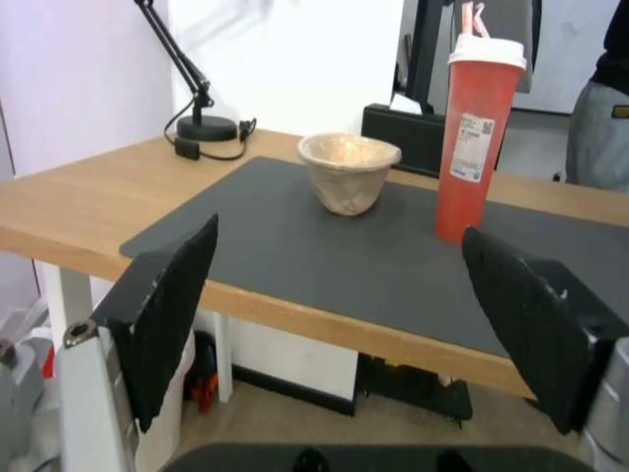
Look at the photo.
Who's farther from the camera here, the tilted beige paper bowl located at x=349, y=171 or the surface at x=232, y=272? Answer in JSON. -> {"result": "tilted beige paper bowl located at x=349, y=171"}
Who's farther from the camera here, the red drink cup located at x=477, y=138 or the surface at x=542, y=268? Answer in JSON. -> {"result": "red drink cup located at x=477, y=138"}
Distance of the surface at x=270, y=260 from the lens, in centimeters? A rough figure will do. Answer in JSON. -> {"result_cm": 34}
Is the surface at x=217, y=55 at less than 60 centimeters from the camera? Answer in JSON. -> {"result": false}
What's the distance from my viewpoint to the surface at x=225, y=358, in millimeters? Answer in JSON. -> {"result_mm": 1143}
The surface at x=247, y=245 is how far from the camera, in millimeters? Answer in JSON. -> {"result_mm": 364}
